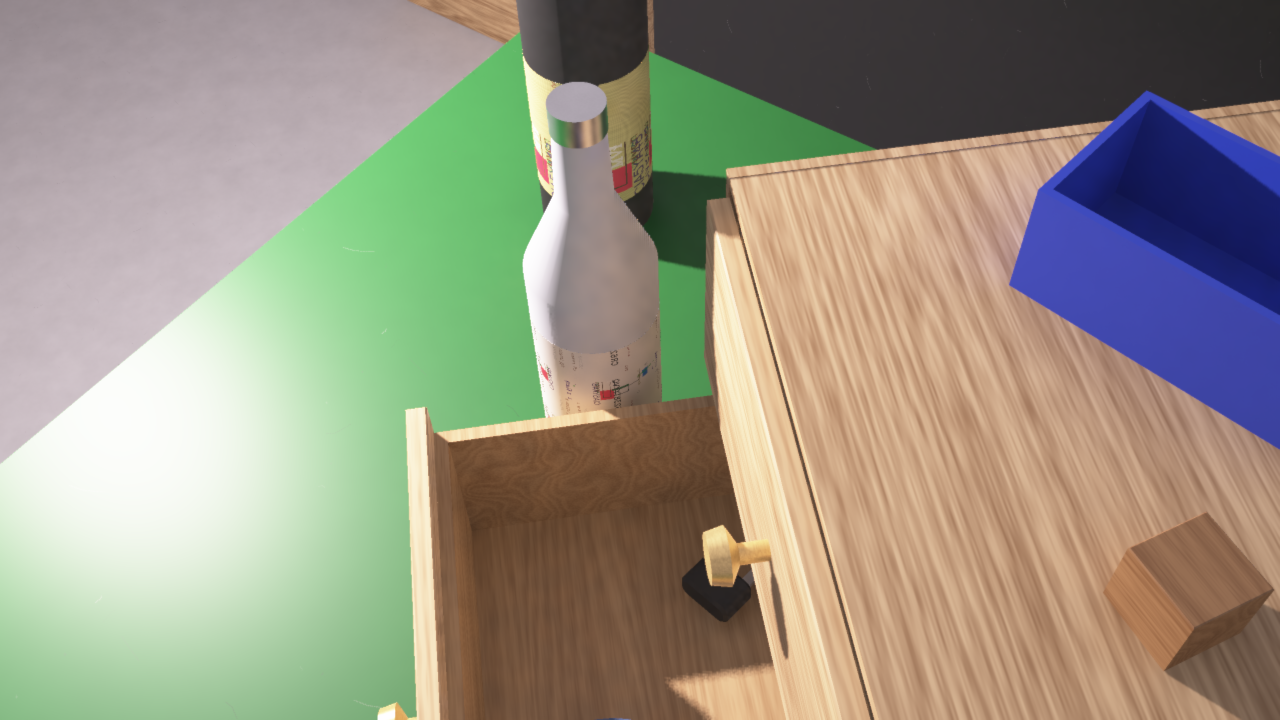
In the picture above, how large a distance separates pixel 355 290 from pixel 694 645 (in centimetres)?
38.6

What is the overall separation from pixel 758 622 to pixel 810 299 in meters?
0.271

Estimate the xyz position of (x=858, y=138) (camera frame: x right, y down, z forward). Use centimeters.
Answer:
(22.4, -22.7, 127.7)

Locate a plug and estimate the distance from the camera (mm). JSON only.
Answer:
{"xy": [717, 596], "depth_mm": 744}

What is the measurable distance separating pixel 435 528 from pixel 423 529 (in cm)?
1.4

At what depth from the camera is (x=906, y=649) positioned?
452mm

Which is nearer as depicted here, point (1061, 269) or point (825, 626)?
point (825, 626)

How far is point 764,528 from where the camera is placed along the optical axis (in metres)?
0.563

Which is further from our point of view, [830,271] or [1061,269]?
[830,271]

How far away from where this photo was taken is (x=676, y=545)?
0.787 metres

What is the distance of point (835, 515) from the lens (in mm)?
487

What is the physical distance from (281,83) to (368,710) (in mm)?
1986

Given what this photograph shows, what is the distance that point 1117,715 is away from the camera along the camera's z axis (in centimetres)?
43.4

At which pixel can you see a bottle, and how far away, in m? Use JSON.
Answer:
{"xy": [591, 273], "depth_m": 0.665}

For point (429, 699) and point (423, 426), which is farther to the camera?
point (423, 426)

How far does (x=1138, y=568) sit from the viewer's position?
0.434 m

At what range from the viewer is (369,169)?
1021mm

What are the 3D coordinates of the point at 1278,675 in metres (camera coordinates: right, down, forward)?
(0.226, 0.112, 0.441)

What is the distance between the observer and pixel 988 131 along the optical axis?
1.170 m
